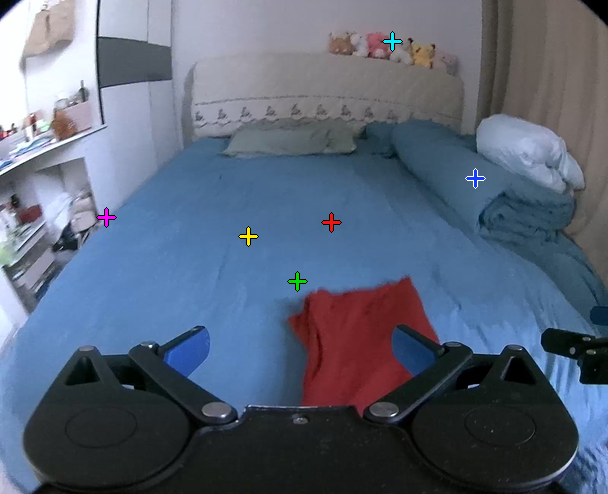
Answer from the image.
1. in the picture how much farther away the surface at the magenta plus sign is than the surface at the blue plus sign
The surface at the magenta plus sign sits 20.1 centimetres further back.
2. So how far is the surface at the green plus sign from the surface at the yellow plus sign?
Estimated: 21.2 centimetres.
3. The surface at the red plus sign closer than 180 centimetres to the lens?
Yes
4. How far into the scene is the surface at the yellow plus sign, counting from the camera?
68.5 centimetres.
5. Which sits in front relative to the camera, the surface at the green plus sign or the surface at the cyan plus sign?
The surface at the green plus sign is in front.
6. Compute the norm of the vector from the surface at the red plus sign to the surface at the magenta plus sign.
89.2 centimetres
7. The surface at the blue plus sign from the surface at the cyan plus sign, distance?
approx 132.2 centimetres
